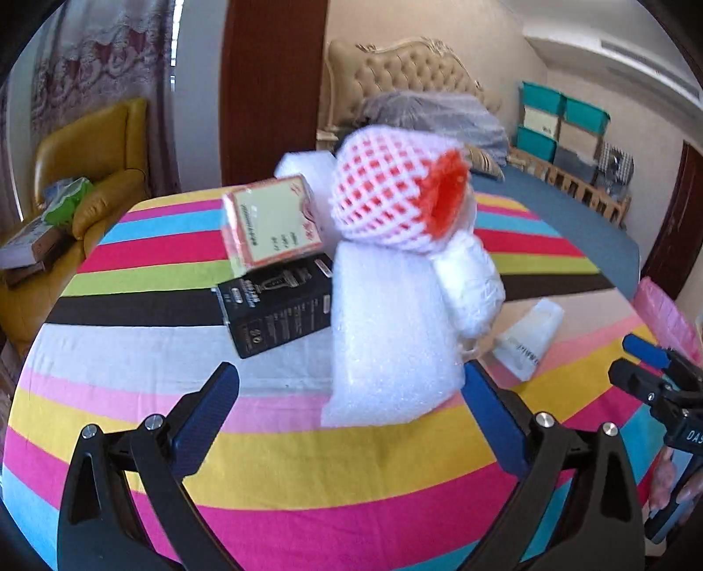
- what's the gap in depth from the spot at pixel column 445, row 166 to the spot at pixel column 271, row 374
[millimeters] Just the number.
= 39
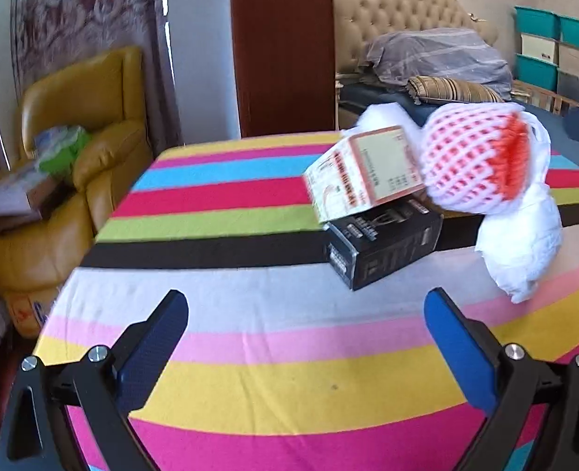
- what's the gap in depth from the spot at pixel column 517, row 326 to the spot at pixel column 140, row 169
[millimeters] Just the number.
= 905
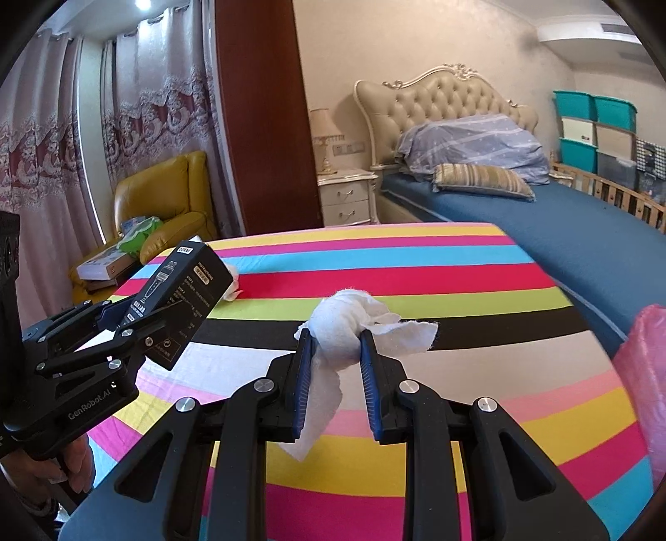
- what's the gap in depth from the spot at pixel column 378, row 483 to the spot at pixel column 541, row 290
[millimeters] Just the number.
= 130
